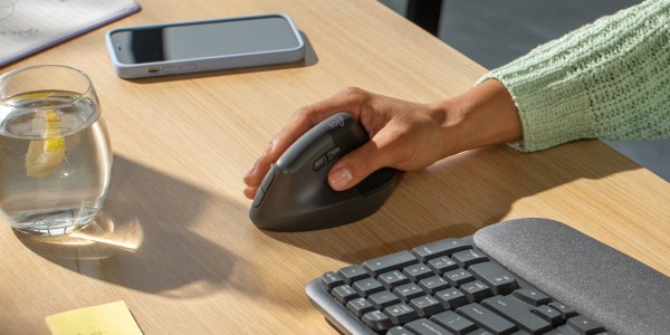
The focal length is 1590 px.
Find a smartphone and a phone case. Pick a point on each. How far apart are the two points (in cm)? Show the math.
Smartphone: at (204, 45), depth ≈ 120.3 cm
Phone case: at (207, 60), depth ≈ 118.0 cm
Difference across the image ≈ 1.4 cm
Depth difference = 120.3 − 118.0 = 2.3 cm
Distance = √(difference across the image² + depth difference²) = √(1.4² + 2.3²) = 2.7 cm
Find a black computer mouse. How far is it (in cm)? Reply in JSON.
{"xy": [310, 185], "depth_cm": 101.5}
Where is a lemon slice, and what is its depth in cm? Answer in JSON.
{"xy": [47, 146], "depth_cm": 97.1}
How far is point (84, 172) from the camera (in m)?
0.984
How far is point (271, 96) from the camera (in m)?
1.165
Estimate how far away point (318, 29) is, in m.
1.267
